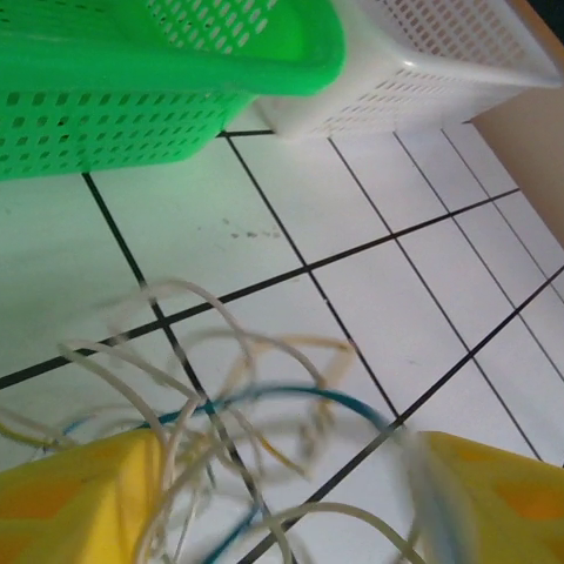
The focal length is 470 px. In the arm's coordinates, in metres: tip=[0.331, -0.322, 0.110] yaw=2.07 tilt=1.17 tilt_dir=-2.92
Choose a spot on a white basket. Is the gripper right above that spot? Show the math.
White basket: at (430, 64)
Going straight down, the gripper lands at: (127, 522)
Error right in the image ≈ 0.081 m
Error up in the image ≈ 0.209 m
Image right, in the arm's axes = (cos(yaw), sin(yaw)) = (cos(2.07), sin(2.07)) = (-0.479, 0.878)
Image up, in the arm's axes = (-sin(yaw), cos(yaw)) = (-0.878, -0.479)
Move = error right × image right + error up × image up = 0.081 × (-0.479, 0.878) + 0.209 × (-0.878, -0.479) = (-0.222, -0.029) m
Goal = tip + move = (0.331, -0.322) + (-0.222, -0.029) = (0.109, -0.351) m
Length of the move = √((-0.222)² + (-0.029)²) = 0.224 m
Lined up (within 0.02 m)? 0.224 ≥ 0.02, so no
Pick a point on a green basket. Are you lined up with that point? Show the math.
Green basket: at (26, 87)
Going straight down, the gripper lands at: (127, 522)
Error right in the image ≈ -0.072 m
Error up in the image ≈ 0.078 m
Image right, in the arm's axes = (cos(yaw), sin(yaw)) = (cos(2.07), sin(2.07)) = (-0.479, 0.878)
Image up, in the arm's axes = (-sin(yaw), cos(yaw)) = (-0.878, -0.479)
Move = error right × image right + error up × image up = -0.072 × (-0.479, 0.878) + 0.078 × (-0.878, -0.479) = (-0.034, -0.101) m
Goal = tip + move = (0.331, -0.322) + (-0.034, -0.101) = (0.297, -0.423) m
Length of the move = √((-0.034)² + (-0.101)²) = 0.107 m
Lined up (within 0.02 m)? 0.107 ≥ 0.02, so no
